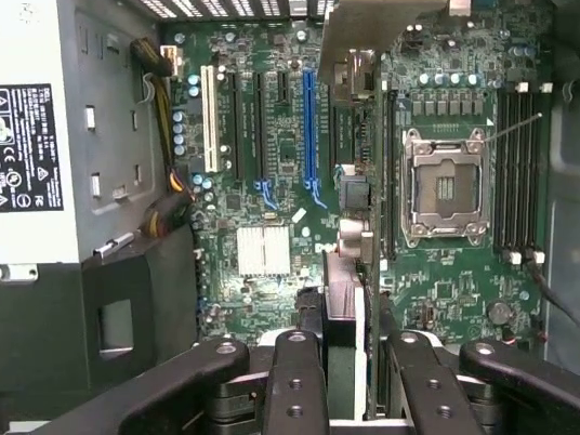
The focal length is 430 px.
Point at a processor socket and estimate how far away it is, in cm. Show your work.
Position in the image: (444, 186)
Endpoints: (445, 140), (445, 236)
Span in the image = 236 - 140 = 96 px
Actual span ≈ 8.3 cm
Distance from the camera = focal length × actual span / span in the image = 430 × 8.3 / 96 = 37.2 cm
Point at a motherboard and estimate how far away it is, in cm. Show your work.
Position in the image: (275, 159)
Endpoints: (184, 167), (545, 165)
Span in the image = √((545 - 184)² + (167 - 165)²) = 361 px
Actual span ≈ 31.0 cm
Distance from the camera = focal length × actual span / span in the image = 430 × 31.0 / 361 = 36.9 cm
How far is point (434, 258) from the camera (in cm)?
37.5
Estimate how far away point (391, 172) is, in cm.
36.1
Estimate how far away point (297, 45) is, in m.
0.353
